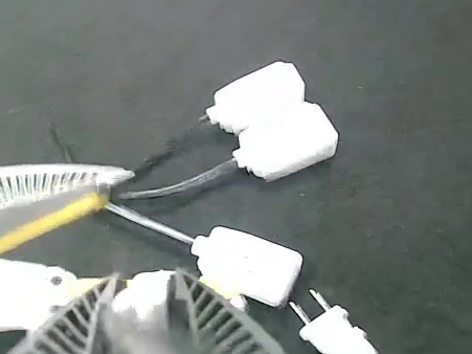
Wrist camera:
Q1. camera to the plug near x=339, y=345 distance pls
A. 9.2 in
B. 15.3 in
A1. A. 9.2 in

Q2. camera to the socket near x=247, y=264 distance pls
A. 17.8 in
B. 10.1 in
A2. B. 10.1 in

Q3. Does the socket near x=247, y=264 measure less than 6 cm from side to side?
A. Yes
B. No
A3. A. Yes

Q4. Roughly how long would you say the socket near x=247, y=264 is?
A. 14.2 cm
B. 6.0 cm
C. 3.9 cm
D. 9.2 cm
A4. B. 6.0 cm

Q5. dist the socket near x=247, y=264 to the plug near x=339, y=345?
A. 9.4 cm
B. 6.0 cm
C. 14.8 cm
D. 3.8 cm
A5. B. 6.0 cm

